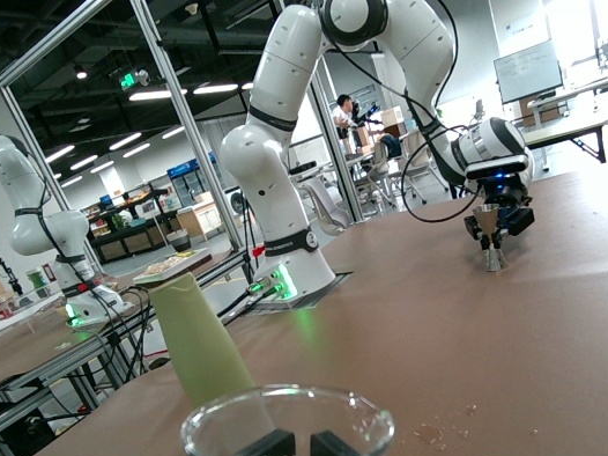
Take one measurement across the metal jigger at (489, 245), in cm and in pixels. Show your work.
Actual size ≈ 12.3 cm
Edge pixels: (485, 204), (492, 270)
Size in the image = √((492 - 485)² + (270 - 204)²) = 66 px
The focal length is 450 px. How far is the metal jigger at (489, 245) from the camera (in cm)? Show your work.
Depth = focal length × actual size / size in the image = 450 × 12.3 / 66 = 83.9 cm
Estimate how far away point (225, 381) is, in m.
0.48
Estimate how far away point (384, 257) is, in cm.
114.0
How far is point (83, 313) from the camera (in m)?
1.55
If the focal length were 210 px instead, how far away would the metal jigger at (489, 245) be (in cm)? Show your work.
Depth = focal length × actual size / size in the image = 210 × 12.3 / 66 = 39.1 cm
